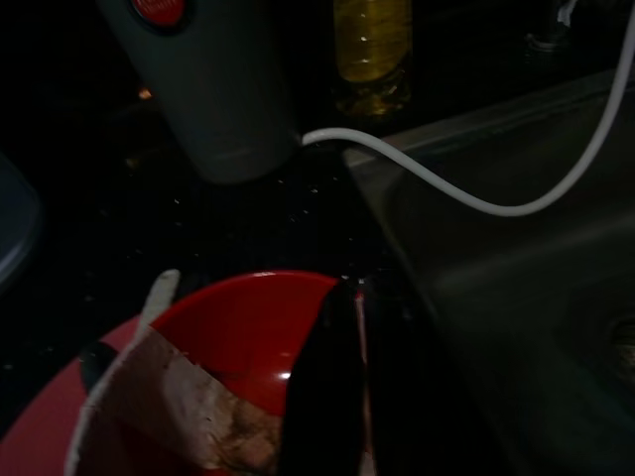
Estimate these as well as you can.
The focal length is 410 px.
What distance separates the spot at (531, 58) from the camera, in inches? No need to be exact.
17 inches.

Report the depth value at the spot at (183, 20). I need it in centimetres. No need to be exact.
27 centimetres.

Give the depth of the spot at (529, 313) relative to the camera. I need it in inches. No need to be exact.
18 inches.

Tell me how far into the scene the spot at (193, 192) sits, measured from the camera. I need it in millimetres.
377 millimetres.

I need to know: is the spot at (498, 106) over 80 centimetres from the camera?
No.

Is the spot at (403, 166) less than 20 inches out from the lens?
Yes.

